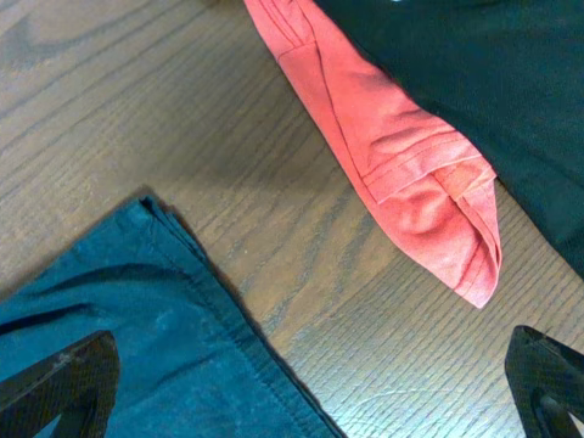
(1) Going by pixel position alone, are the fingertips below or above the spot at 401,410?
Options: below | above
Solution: above
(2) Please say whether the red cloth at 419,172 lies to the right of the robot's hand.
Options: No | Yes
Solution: Yes
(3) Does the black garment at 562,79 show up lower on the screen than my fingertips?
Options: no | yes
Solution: no
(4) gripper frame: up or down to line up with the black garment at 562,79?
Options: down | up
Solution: up
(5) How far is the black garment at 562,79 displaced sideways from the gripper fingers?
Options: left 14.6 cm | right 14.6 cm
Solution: right 14.6 cm
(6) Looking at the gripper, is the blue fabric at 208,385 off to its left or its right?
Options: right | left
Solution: left
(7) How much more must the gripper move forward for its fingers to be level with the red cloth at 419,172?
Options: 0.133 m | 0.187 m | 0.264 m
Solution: 0.133 m
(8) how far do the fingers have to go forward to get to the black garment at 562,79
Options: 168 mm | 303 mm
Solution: 168 mm
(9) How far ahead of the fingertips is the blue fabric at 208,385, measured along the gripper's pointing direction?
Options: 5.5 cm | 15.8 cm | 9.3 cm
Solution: 9.3 cm
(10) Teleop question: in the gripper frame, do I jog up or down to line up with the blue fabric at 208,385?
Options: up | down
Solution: down
